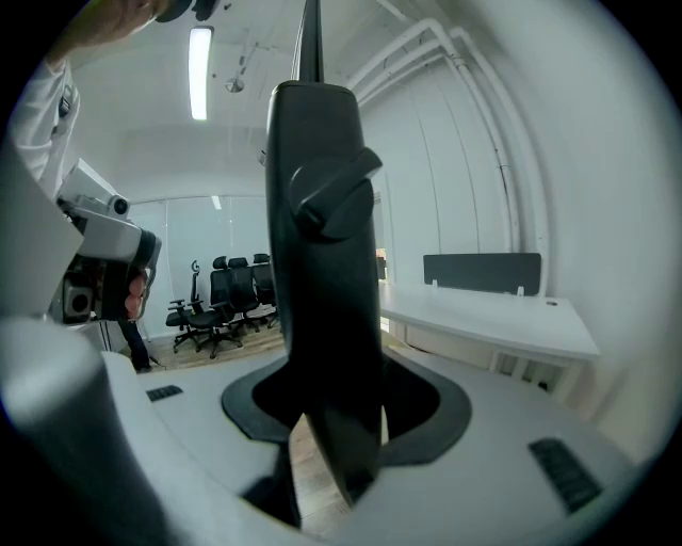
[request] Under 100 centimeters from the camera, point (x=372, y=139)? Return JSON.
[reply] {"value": false}
